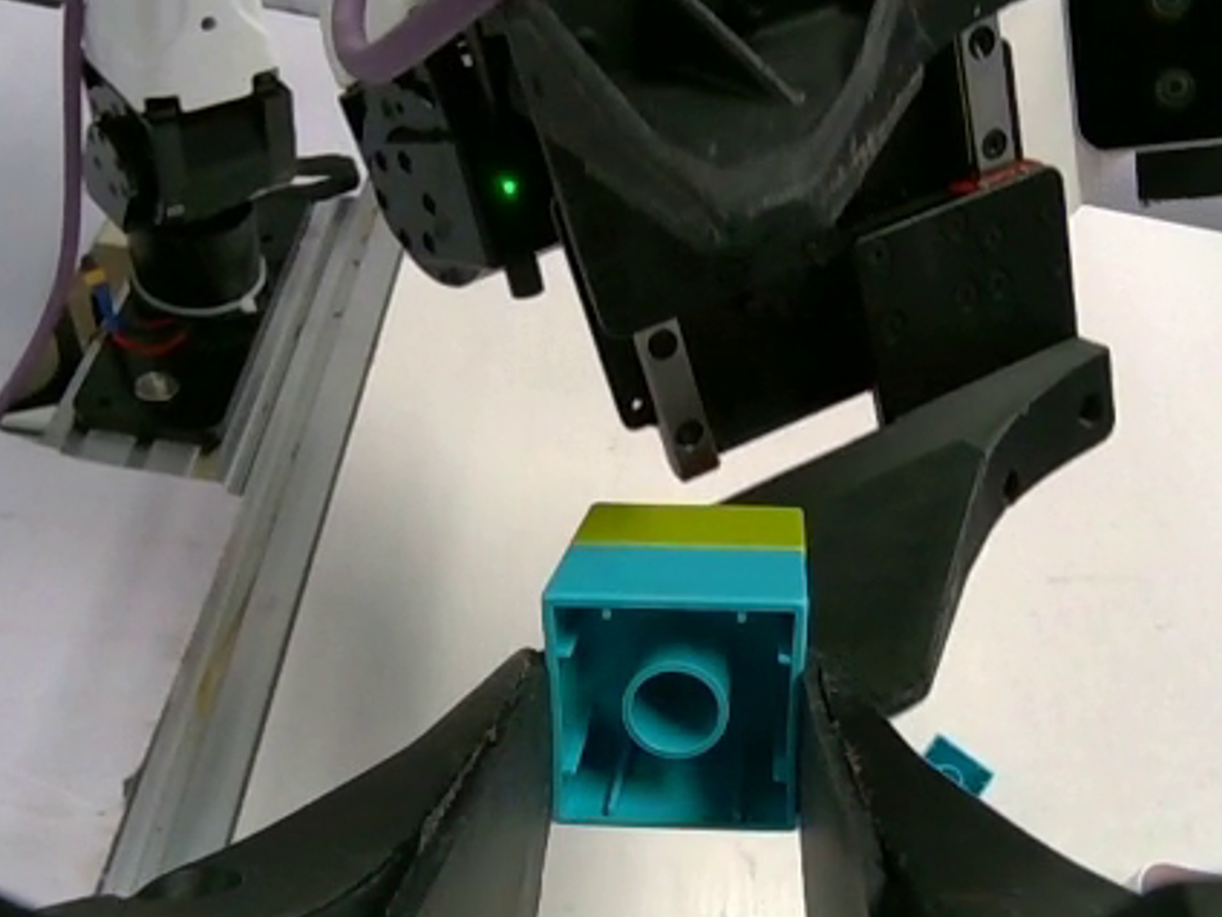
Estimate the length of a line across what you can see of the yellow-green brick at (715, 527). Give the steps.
Physical span ~ 2.9 cm
Endpoints: (583, 524), (802, 529)
Apparent span = sqrt((802 - 583)**2 + (529 - 524)**2) = 219 px
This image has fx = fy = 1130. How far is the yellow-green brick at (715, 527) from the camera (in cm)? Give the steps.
Distance from the camera = focal length * physical span / apparent span = 1130 * 2.9 / 219 = 15.0 cm
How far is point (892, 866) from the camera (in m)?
0.081
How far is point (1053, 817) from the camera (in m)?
0.527
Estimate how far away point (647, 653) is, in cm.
13.7
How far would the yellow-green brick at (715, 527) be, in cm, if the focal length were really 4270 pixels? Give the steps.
Distance from the camera = focal length * physical span / apparent span = 4270 * 2.9 / 219 = 56.5 cm
